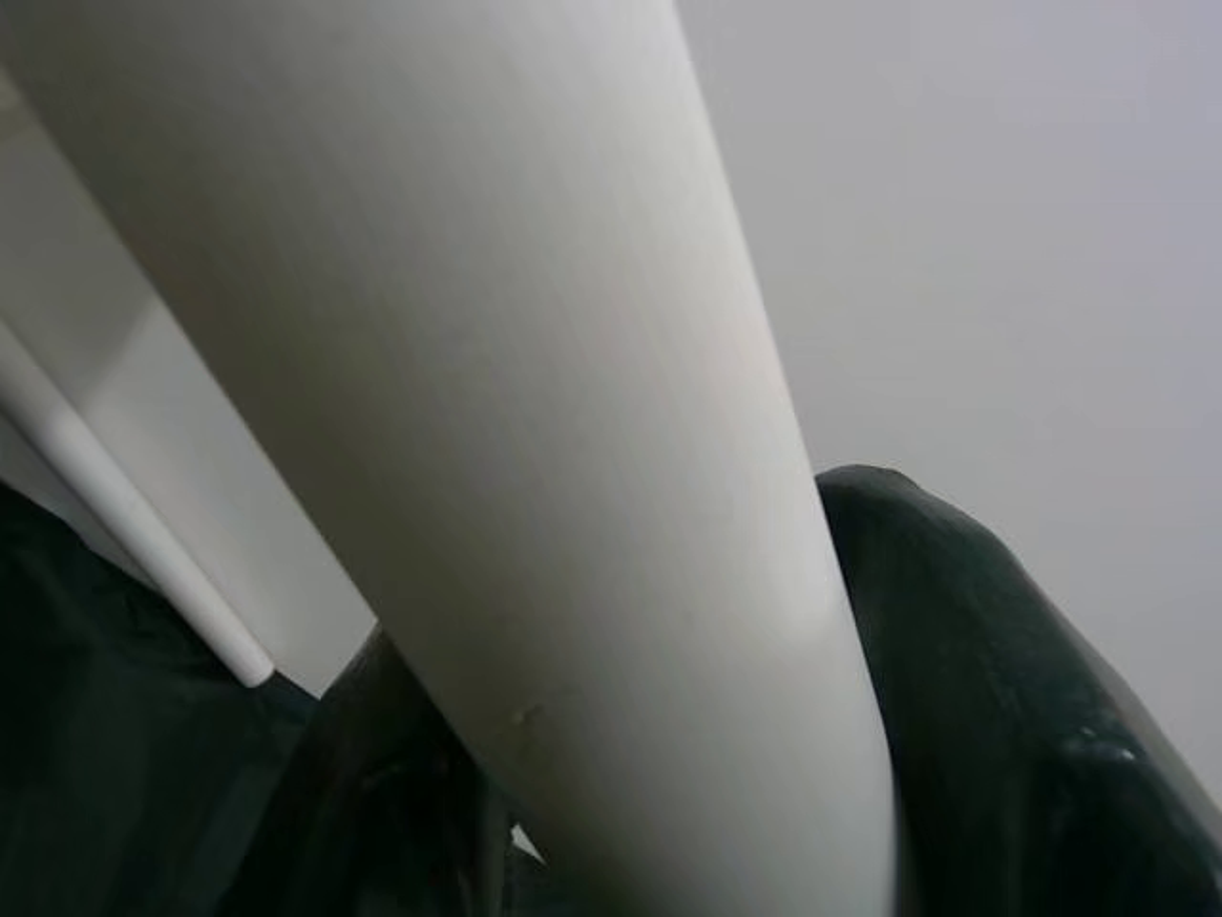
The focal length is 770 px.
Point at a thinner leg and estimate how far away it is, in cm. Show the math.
Pixel: (113, 507)
Endpoints: (101, 524), (140, 493)
Size in the image = √((140 - 101)² + (524 - 493)²) = 50 px
Physical size ≈ 3.7 cm
Depth = focal length · physical size / size in the image = 770 · 3.7 / 50 = 57.0 cm
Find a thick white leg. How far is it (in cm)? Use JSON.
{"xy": [499, 344], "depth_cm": 5.7}
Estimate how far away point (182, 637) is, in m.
0.599
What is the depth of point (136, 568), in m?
0.587
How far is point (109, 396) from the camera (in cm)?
55.5
